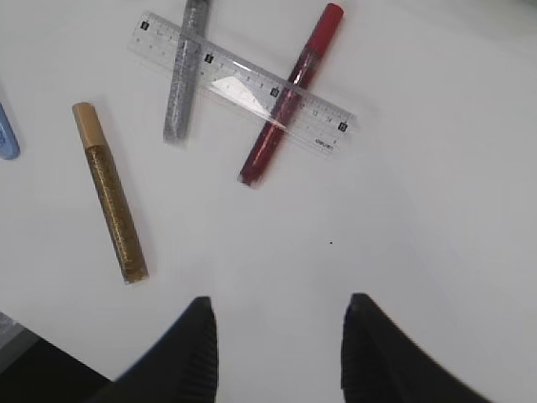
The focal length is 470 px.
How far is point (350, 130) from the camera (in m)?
0.312
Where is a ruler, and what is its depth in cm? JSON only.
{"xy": [320, 126], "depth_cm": 30.1}
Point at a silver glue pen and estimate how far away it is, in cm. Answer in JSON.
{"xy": [178, 129], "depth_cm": 31.8}
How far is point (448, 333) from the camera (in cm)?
30.3
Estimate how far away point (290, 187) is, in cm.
31.8
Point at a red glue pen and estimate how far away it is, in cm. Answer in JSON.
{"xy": [303, 73], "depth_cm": 30.5}
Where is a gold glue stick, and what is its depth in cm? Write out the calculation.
Location: (106, 180)
Edges: (83, 103), (137, 280)
Size in pixels = √((137 − 83)² + (280 − 103)²) = 185 px
Actual size ≈ 12.9 cm
Depth = focal length × actual size / size in pixels = 470 × 12.9 / 185 = 32.8 cm
